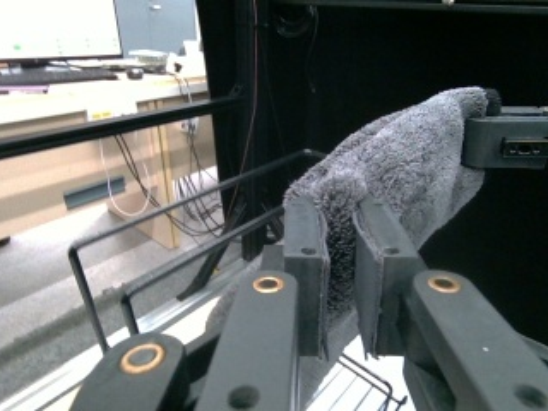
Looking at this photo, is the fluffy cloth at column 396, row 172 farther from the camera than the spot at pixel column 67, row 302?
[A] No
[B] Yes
[A]

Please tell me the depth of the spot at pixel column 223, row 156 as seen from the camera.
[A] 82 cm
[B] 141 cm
[B]

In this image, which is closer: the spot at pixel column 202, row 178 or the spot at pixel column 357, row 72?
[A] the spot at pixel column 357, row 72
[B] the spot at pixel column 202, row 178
[A]

